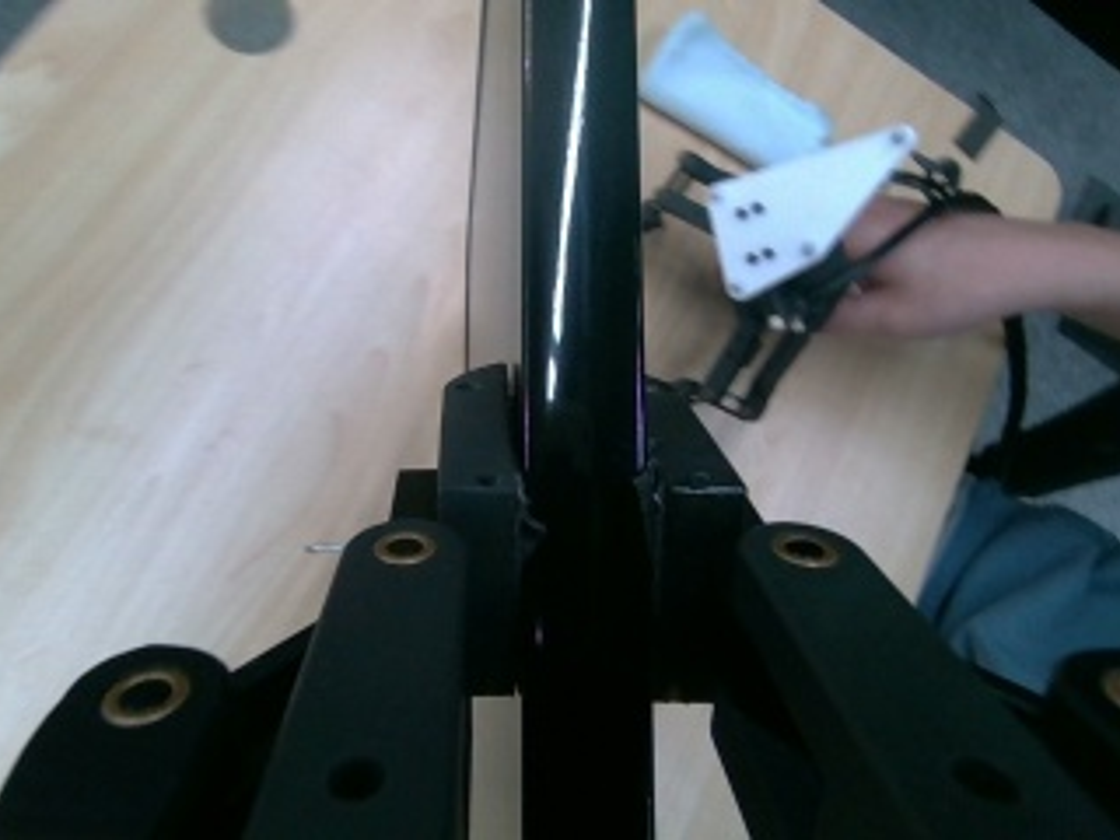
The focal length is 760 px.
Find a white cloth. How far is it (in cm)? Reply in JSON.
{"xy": [708, 89], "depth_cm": 47.2}
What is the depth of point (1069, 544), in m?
0.479
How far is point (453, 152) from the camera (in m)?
0.444
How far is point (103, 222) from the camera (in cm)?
39.4
